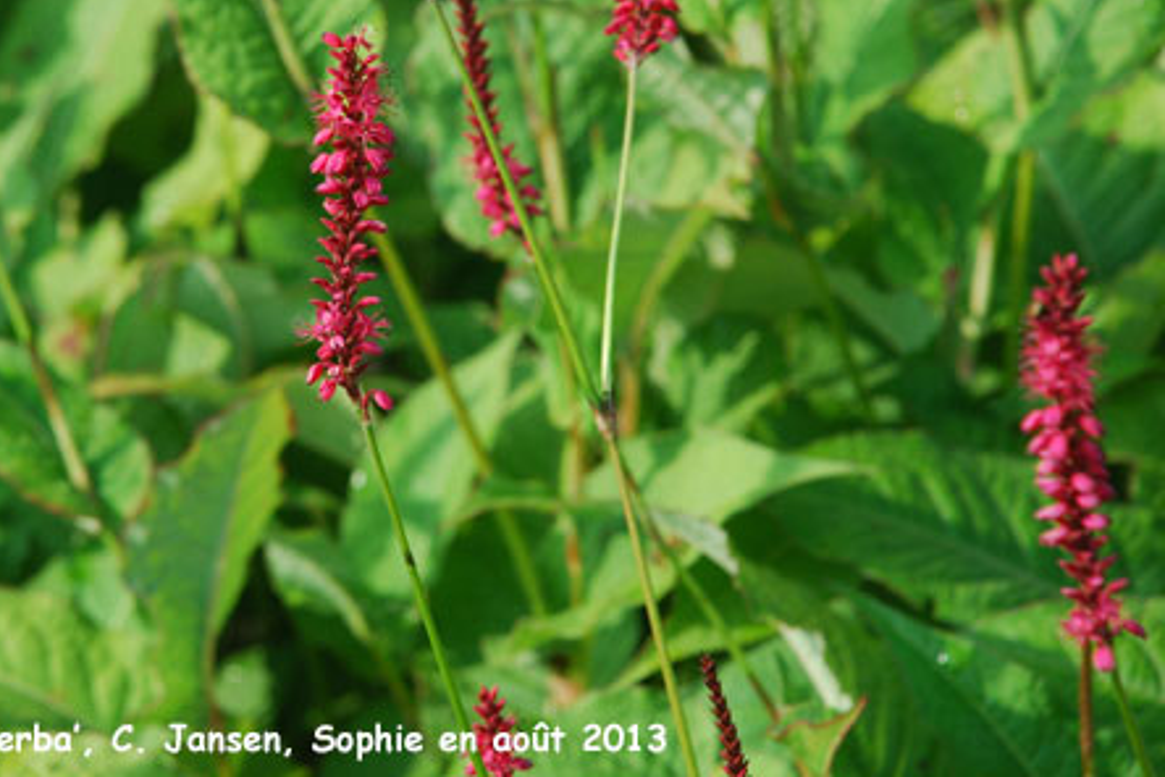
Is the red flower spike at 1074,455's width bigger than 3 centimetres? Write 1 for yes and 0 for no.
0
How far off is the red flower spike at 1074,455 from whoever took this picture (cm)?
Roughly 50.9 centimetres
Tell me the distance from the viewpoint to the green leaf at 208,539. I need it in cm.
Roughly 68.0 centimetres
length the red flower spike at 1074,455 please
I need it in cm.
Roughly 8.7 centimetres
